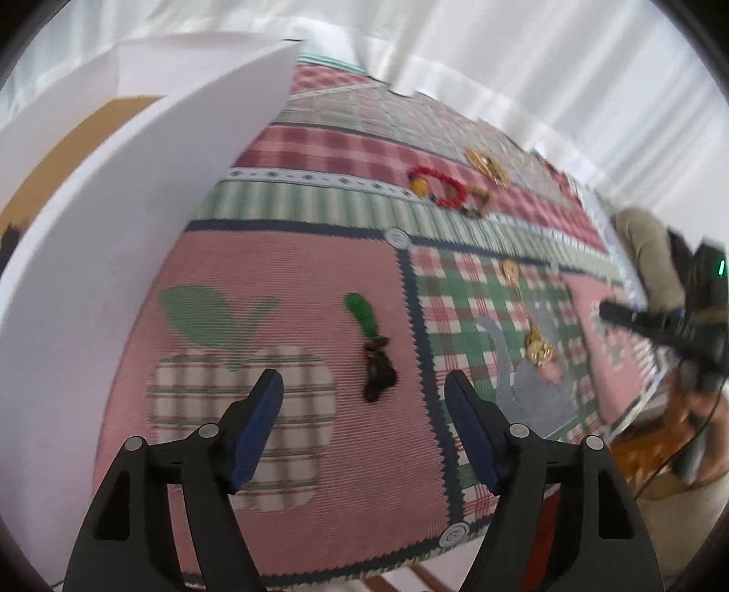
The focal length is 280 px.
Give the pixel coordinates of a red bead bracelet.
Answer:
(438, 185)

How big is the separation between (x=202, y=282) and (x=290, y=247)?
0.065 meters

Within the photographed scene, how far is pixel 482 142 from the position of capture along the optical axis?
424 millimetres

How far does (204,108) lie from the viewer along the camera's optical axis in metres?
0.120

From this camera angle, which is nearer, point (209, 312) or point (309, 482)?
point (309, 482)

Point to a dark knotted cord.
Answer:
[370, 339]

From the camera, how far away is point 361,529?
11.8 cm

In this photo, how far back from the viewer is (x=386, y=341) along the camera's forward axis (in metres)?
0.181

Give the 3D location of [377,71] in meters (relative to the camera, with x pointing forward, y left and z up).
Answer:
(0.410, -0.030, 0.446)

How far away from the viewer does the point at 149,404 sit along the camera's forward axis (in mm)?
114

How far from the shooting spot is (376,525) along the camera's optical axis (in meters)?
0.121

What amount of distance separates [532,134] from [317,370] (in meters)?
0.665

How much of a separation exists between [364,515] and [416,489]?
0.114 feet

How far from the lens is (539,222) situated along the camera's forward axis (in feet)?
1.153

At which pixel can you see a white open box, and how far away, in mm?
(137, 228), 108 mm

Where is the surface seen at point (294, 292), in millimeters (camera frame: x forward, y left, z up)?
(175, 43, 6)

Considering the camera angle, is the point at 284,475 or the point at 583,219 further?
the point at 583,219

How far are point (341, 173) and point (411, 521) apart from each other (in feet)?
0.919

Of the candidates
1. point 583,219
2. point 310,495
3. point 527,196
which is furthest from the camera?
point 583,219

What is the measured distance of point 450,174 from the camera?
31.6cm
